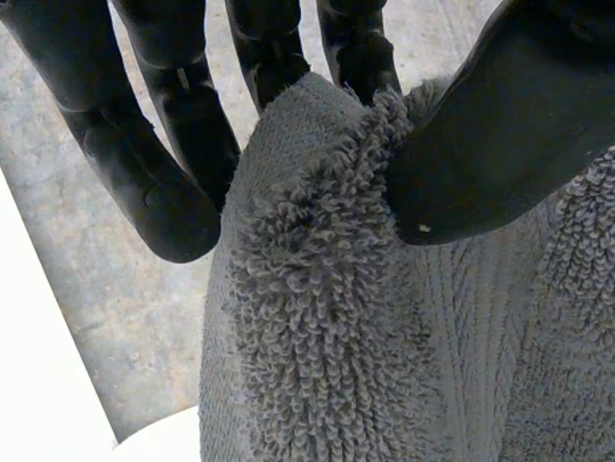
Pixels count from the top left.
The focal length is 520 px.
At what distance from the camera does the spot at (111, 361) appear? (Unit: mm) 623 mm
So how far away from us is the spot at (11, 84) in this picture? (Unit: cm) 61.6 cm
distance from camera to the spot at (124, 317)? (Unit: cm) 62.4 cm
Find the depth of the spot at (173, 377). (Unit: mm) 627 mm
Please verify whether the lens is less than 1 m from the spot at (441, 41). Yep
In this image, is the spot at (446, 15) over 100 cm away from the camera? Nope
